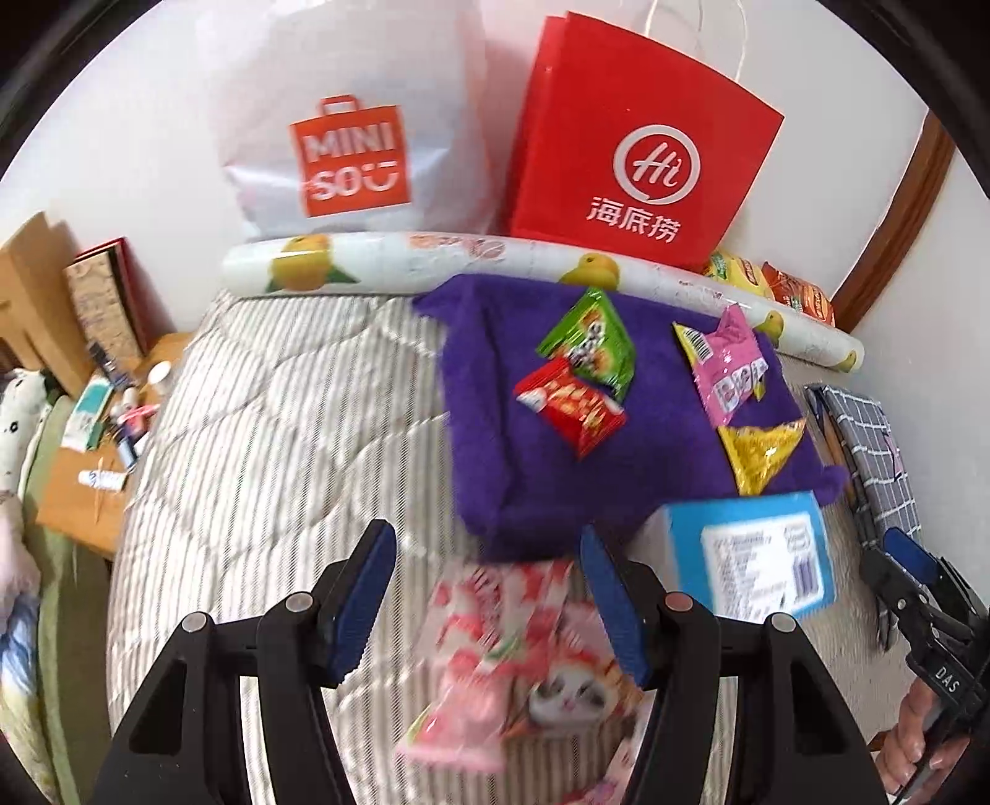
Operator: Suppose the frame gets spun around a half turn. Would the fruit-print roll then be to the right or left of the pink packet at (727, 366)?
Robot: right
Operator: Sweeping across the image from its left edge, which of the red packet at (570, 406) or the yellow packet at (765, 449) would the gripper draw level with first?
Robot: the red packet
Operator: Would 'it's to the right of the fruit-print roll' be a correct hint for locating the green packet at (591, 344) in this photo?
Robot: yes
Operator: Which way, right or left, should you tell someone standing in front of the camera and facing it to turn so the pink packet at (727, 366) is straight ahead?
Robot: left
